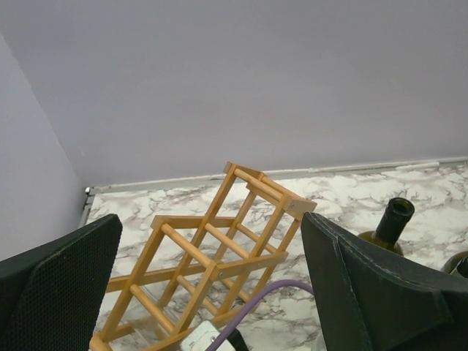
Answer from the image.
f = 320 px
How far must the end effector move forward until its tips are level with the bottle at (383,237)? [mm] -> 122 mm.
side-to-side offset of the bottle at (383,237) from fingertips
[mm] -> Right 212 mm.
